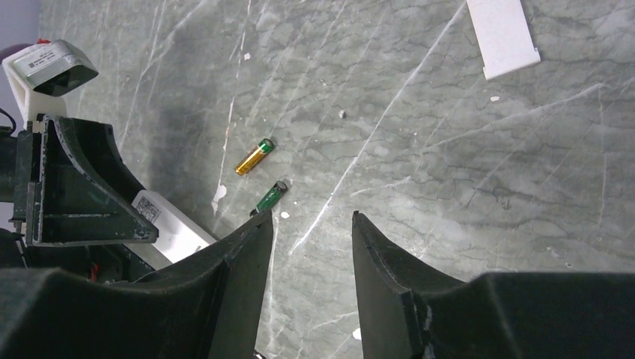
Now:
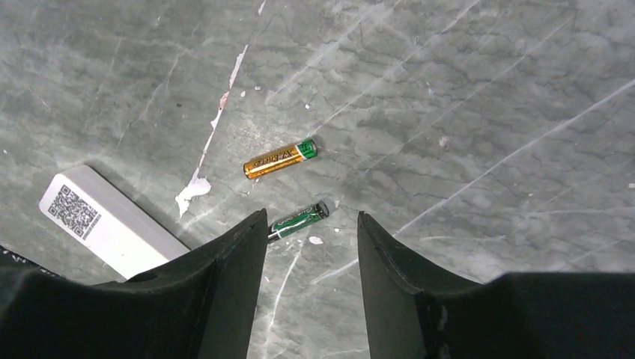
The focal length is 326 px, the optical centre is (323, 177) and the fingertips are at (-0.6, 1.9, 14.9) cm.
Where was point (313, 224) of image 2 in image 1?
[280, 201]
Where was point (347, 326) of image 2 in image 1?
[320, 294]
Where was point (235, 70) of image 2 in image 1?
[230, 112]
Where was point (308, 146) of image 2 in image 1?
[264, 144]
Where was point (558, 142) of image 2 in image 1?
[417, 86]
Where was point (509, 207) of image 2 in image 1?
[403, 149]
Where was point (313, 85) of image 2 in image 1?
[265, 106]
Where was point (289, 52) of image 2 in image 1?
[252, 92]
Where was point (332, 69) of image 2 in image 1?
[272, 92]
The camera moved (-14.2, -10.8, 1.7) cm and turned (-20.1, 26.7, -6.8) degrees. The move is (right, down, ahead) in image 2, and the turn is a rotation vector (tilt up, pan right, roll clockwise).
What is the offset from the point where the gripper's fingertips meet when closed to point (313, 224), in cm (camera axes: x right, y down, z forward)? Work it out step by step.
In image 1: (280, 201)
Lens distortion: small
With the camera's turn undone = (280, 201) rotated by (20.1, -26.7, 6.8) degrees = (98, 57)
Parallax in x = 98 - 313 = -215 px
Pixels from centre = 98 - 323 = -225 px
Depth = (focal length · move right - pixels from centre · move ahead) / parallax = (326 · (-14.2) - (-225) · 1.7) / (-215) = (-4629.2 - (-382.5)) / (-215) = -4246.7 / (-215) = 19.8 cm
Right of the camera = (x - centre x) · depth / focal length = (313 - 323) · 19.8 / 326 = -0.6 cm
Down from the camera = (y - centre y) · depth / focal length = (224 - 177) · 19.8 / 326 = 2.9 cm
Offset = (right, down, depth) - fingertips = (-0.6, 2.9, 19.8) - (-0.6, 1.9, 14.9) = (0.0, 1.0, 4.9) cm
Between the fingers? no
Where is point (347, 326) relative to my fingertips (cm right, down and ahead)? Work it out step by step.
In image 1: (320, 294)
Lens distortion: small
With the camera's turn undone = (320, 294) rotated by (20.1, -26.7, 6.8) degrees = (151, 169)
Parallax in x = 151 - 347 = -196 px
Pixels from centre = 151 - 323 = -172 px
Depth = (focal length · move right - pixels from centre · move ahead) / parallax = (326 · (-14.2) - (-172) · 1.7) / (-196) = (-4629.2 - (-292.4)) / (-196) = -4336.8 / (-196) = 22.1 cm
Right of the camera = (x - centre x) · depth / focal length = (347 - 323) · 22.1 / 326 = 1.6 cm
Down from the camera = (y - centre y) · depth / focal length = (326 - 177) · 22.1 / 326 = 10.1 cm
Offset = (right, down, depth) - fingertips = (1.6, 10.1, 22.1) - (-0.6, 1.9, 14.9) = (2.2, 8.2, 7.2) cm
Between the fingers? no
